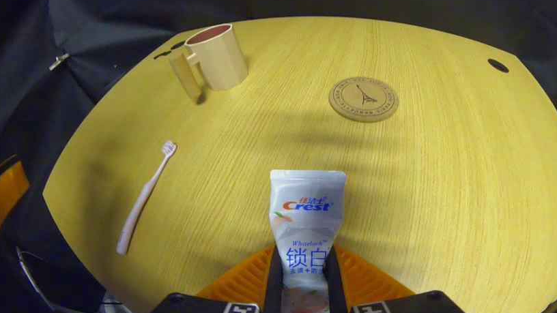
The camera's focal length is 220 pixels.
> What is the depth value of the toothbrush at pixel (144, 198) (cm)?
Around 24.3 centimeters.
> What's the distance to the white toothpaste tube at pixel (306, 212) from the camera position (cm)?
Around 12.8 centimeters.
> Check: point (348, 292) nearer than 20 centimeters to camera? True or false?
True.
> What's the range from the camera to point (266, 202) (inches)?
Around 8.5 inches.
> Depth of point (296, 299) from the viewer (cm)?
Around 10.0 centimeters.
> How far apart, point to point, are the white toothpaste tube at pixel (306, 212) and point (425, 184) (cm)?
Around 14.6 centimeters.
